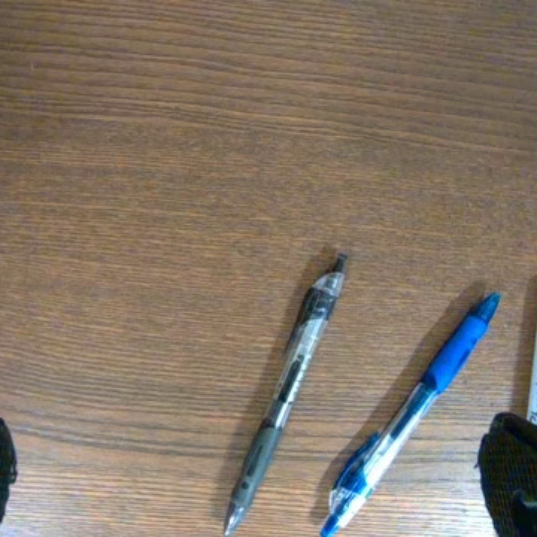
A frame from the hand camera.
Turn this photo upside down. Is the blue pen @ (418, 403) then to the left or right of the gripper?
left

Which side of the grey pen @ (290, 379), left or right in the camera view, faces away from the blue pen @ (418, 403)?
left

